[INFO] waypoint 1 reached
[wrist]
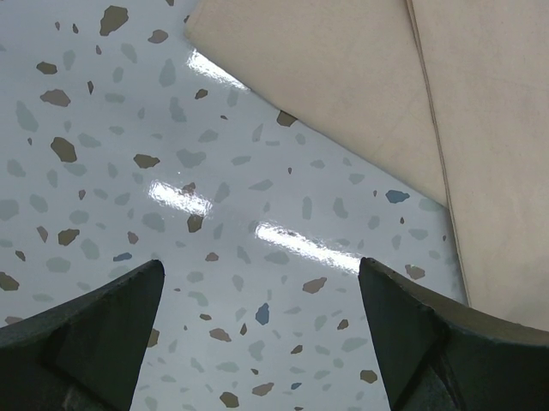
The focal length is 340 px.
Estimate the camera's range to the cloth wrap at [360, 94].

Its depth is about 25.3 centimeters.

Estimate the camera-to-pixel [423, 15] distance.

Around 24.0 centimeters.

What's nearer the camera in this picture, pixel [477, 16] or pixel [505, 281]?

Pixel [477, 16] is closest.

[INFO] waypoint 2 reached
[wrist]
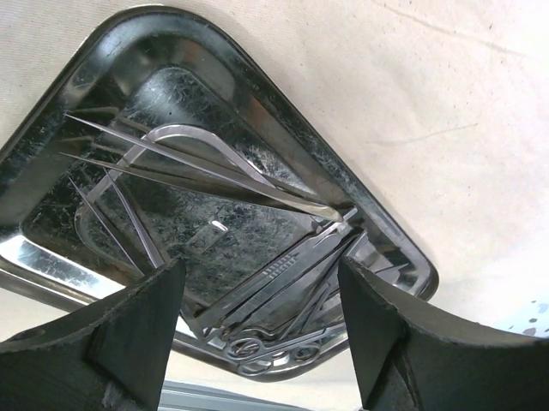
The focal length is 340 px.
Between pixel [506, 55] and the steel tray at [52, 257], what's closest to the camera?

Pixel [506, 55].

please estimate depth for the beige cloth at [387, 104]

I'd estimate 15.1 centimeters.

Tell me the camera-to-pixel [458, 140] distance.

Estimated at 16.9 centimeters.

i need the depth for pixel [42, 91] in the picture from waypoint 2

About 12.6 centimeters from the camera.

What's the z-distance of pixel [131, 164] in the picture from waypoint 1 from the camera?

That's 25.9 centimeters.

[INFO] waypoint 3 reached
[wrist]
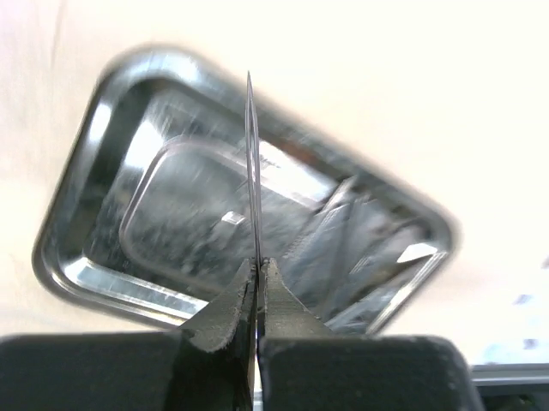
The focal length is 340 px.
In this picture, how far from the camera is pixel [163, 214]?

About 20.9 centimeters from the camera.

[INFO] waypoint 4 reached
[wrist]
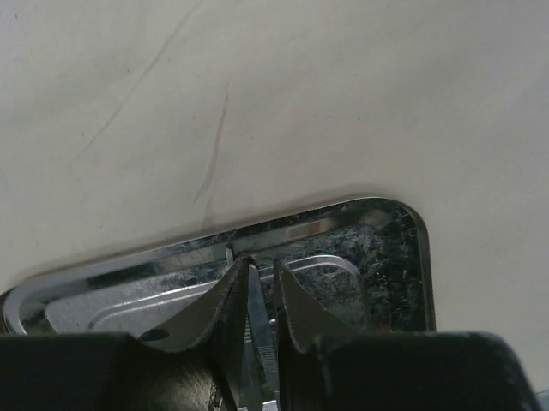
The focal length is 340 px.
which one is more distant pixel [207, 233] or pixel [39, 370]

Pixel [207, 233] is further away.

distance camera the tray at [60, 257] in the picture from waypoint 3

About 21.0 centimeters.

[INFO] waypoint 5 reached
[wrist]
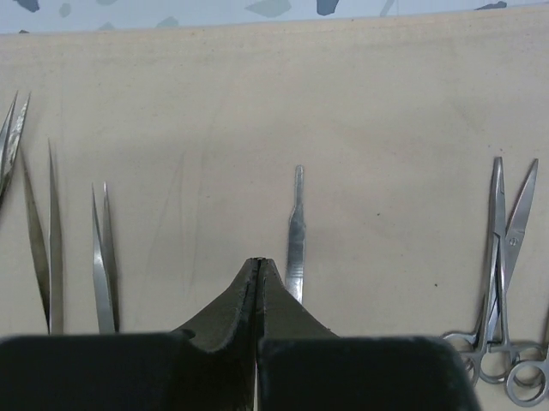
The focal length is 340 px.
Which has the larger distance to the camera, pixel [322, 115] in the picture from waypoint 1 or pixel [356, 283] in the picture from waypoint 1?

Looks like pixel [356, 283] in the picture from waypoint 1.

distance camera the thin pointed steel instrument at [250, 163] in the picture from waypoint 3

20.4 centimeters or so.

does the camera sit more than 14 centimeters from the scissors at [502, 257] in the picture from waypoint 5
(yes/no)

Yes

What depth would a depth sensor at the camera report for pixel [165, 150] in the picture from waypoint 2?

It's about 14.7 centimeters away.

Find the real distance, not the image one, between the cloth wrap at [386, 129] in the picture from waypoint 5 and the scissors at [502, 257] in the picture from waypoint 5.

The distance is about 10.0 centimeters.

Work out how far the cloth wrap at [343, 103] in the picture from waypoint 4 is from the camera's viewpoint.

I'd estimate 15.7 centimeters.

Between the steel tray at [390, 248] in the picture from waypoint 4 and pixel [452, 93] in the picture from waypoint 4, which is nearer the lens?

Pixel [452, 93] in the picture from waypoint 4 is the nearer one.

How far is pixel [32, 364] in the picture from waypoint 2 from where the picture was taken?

The depth is 5.6 centimeters.

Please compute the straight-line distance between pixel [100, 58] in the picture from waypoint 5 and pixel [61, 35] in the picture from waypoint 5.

Looks like 2.5 centimeters.

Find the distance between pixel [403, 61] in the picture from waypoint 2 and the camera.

Roughly 14.1 centimeters from the viewpoint.

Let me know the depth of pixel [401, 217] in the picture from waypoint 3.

I'd say 23.9 centimeters.

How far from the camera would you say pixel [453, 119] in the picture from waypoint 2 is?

Maybe 16.1 centimeters.

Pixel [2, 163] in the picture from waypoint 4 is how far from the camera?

I'd say 15.8 centimeters.

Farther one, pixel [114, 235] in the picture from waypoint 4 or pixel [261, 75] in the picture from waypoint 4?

It's pixel [114, 235] in the picture from waypoint 4.

